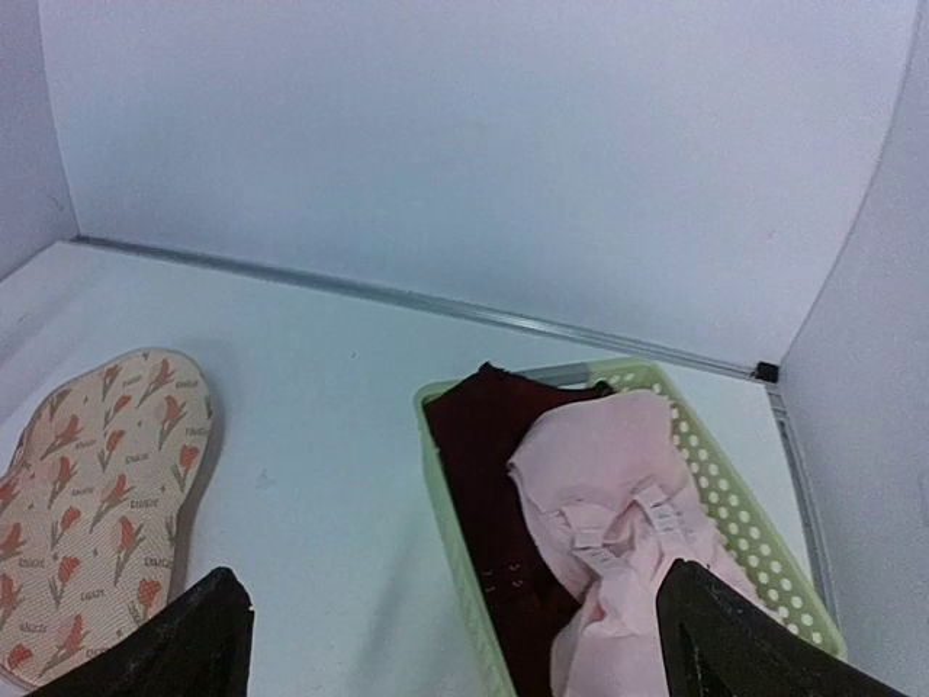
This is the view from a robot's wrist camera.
Prompt: Tell me the sideways offset of the dark red garment at pixel (486,479) relative to the end effector.
(1) left: 2.1 centimetres
(2) right: 2.1 centimetres
Response: (2) right: 2.1 centimetres

Prompt: How far must the jaws travel forward to reach the level of the pink bra at pixel (610,479)?
(1) 37.4 centimetres
(2) 67.2 centimetres
(3) 20.9 centimetres
(4) 120.6 centimetres
Response: (3) 20.9 centimetres

Prompt: How far to the left or right of where the gripper is pointing is the pink bra at pixel (610,479)?
(1) left: 11.5 centimetres
(2) right: 11.5 centimetres
Response: (2) right: 11.5 centimetres

Prompt: How far does the TCP still need to travel forward to reach the level of the dark red garment at pixel (486,479)?
(1) 18.9 centimetres
(2) 10.5 centimetres
Response: (1) 18.9 centimetres

